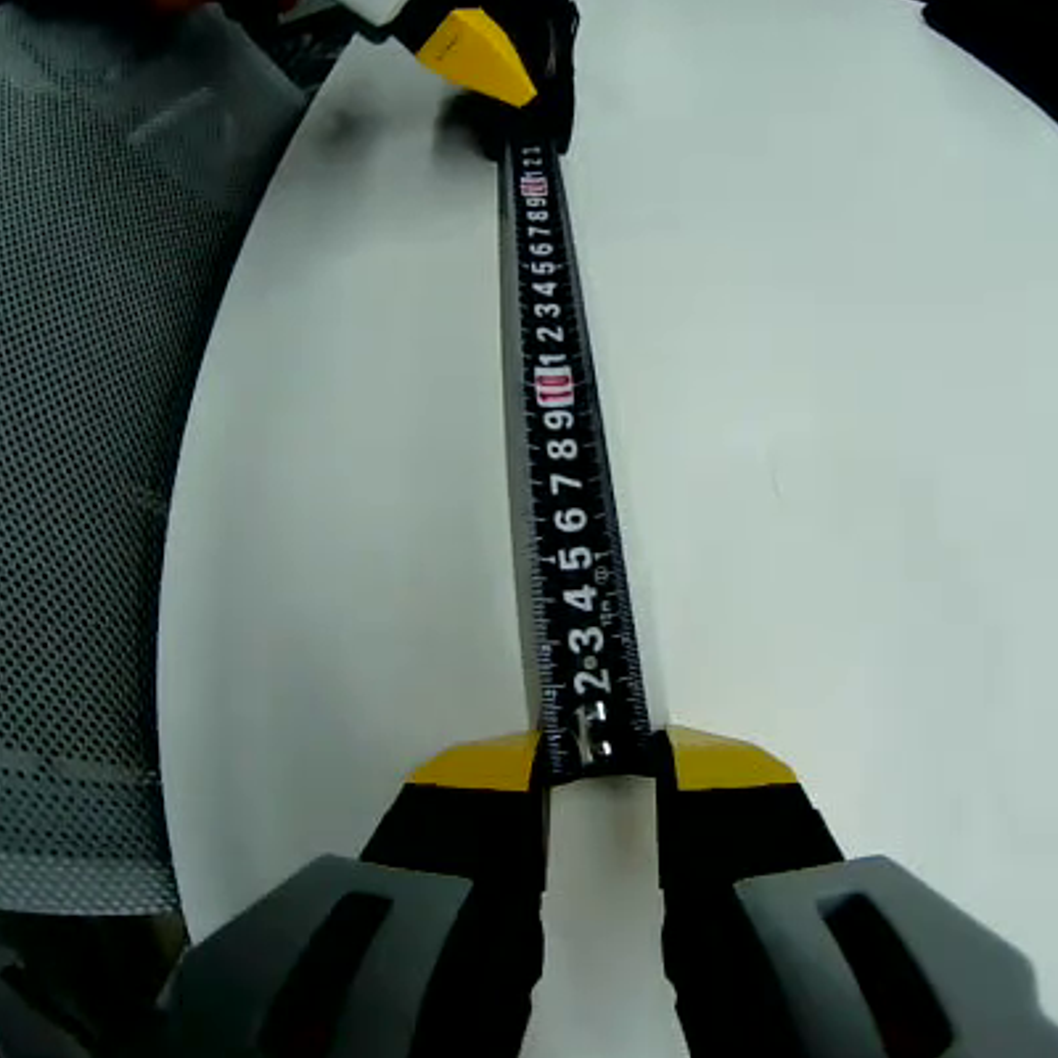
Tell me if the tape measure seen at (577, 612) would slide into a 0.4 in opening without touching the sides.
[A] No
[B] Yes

A

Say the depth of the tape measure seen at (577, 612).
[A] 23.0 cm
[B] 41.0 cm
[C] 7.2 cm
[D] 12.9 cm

D

